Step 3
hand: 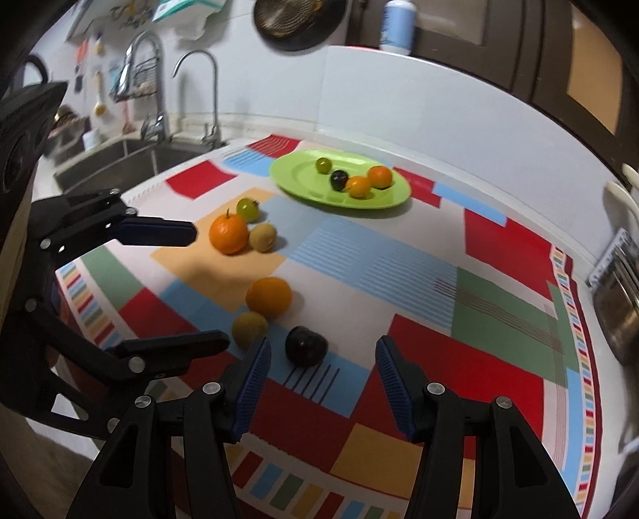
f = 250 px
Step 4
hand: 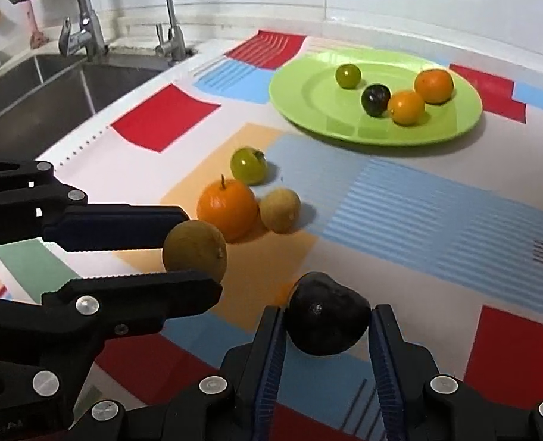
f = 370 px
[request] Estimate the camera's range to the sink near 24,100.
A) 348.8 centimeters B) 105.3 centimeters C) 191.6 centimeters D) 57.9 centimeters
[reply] D) 57.9 centimeters
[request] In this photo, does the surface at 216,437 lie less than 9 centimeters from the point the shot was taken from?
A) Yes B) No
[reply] A) Yes
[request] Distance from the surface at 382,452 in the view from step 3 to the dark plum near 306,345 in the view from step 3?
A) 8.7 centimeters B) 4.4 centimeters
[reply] A) 8.7 centimeters
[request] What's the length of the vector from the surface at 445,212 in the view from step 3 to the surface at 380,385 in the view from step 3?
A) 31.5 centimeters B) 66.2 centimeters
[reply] A) 31.5 centimeters
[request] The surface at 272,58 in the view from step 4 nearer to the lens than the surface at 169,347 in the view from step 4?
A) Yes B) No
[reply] B) No
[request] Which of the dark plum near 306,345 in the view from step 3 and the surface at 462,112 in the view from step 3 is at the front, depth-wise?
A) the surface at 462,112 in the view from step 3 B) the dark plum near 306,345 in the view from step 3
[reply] B) the dark plum near 306,345 in the view from step 3
